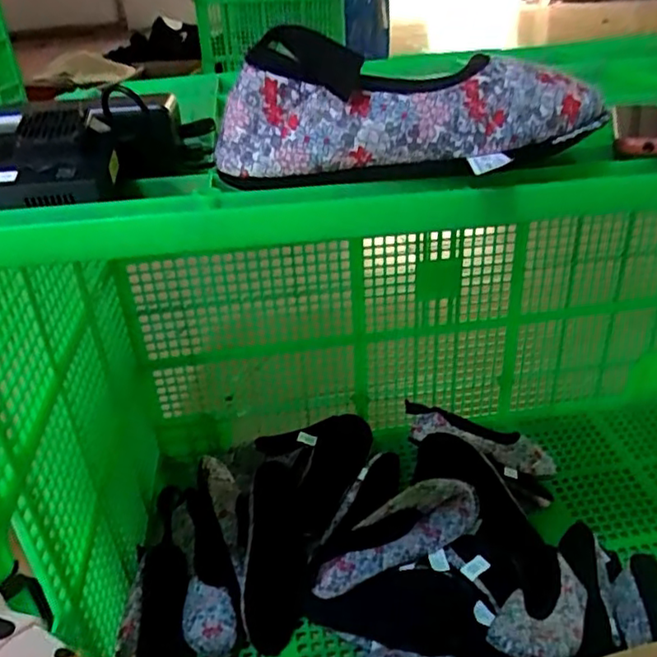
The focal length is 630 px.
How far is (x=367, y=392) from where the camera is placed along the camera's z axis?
1060 mm

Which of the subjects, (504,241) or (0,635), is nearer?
(0,635)

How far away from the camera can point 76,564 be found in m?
0.643

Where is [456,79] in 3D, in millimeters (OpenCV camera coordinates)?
(72, -139, 353)

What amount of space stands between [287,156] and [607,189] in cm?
19.3

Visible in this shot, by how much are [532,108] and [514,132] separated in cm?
1.7

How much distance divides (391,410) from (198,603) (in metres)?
0.444

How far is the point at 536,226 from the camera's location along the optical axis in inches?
37.61

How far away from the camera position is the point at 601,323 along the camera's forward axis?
42.63 inches

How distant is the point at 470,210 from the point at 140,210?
184mm

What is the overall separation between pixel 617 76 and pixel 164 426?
0.832 metres

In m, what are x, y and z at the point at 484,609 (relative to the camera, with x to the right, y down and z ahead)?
(0.178, 0.320, 0.719)

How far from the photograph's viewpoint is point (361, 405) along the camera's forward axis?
1071 mm

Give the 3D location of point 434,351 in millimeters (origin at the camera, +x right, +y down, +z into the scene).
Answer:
(174, 37, 1037)

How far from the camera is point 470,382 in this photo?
1.074 meters

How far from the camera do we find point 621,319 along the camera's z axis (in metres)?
1.114

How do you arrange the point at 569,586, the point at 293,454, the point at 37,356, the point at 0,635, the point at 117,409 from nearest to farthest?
1. the point at 0,635
2. the point at 37,356
3. the point at 569,586
4. the point at 117,409
5. the point at 293,454

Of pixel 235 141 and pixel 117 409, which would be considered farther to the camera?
pixel 117 409

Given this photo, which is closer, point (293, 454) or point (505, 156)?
point (505, 156)

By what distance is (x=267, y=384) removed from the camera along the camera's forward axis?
102.6 cm

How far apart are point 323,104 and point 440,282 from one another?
65.0cm

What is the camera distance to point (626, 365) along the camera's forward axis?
3.832ft

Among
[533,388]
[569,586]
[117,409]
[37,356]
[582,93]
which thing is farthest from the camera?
[533,388]
